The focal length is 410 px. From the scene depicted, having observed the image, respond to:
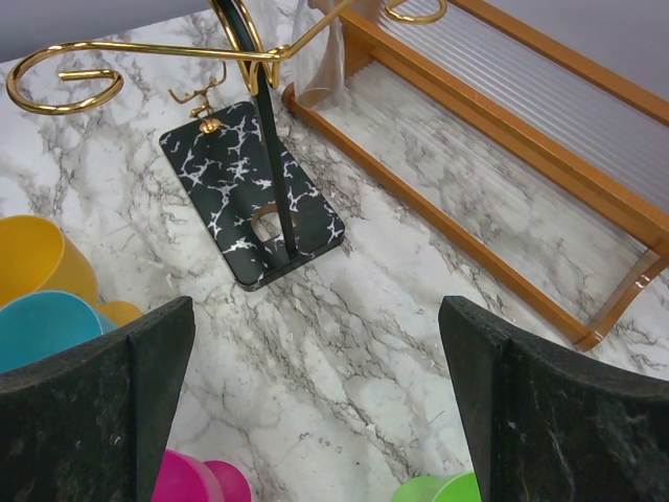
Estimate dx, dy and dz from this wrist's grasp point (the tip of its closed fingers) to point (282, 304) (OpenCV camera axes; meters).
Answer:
(-0.053, 0.039, 0.310)

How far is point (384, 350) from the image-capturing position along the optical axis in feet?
1.43

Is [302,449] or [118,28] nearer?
[302,449]

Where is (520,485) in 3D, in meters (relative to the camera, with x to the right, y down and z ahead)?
(0.041, 0.051, 0.090)

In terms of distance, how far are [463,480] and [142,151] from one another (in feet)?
1.79

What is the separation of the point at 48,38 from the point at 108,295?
1.697 ft

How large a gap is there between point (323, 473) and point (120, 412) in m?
0.33

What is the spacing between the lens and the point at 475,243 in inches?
18.49

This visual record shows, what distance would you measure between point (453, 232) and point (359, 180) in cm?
14.2

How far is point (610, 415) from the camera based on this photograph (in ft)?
0.20

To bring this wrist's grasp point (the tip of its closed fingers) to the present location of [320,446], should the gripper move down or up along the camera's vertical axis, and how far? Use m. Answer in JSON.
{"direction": "down", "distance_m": 0.166}

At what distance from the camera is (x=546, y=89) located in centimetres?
42.5

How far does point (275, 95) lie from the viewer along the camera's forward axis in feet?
2.03

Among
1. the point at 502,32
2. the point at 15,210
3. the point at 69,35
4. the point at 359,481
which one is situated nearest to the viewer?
the point at 359,481

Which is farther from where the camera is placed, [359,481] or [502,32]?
[502,32]

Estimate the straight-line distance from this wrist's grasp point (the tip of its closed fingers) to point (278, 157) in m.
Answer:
0.22

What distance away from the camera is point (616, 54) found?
0.42 m

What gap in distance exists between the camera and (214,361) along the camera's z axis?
1.403 ft

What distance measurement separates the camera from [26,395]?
67 mm

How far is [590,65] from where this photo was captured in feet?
1.37

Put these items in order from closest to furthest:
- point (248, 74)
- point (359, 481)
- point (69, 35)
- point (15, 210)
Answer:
point (248, 74) → point (359, 481) → point (15, 210) → point (69, 35)

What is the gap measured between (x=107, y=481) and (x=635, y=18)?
1.816ft

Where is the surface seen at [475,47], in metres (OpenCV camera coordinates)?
(0.152, -0.225, 0.447)

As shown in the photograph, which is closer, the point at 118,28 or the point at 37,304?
the point at 37,304

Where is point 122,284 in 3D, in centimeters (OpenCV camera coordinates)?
(-24.4, 3.7, 46.7)

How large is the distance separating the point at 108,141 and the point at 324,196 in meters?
0.32

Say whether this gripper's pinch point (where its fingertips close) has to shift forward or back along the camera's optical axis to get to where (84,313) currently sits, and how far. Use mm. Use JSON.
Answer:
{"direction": "forward", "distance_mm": 137}
